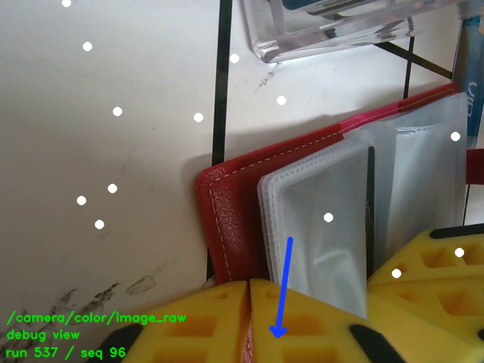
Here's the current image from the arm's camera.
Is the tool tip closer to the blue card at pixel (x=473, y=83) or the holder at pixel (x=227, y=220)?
The holder.
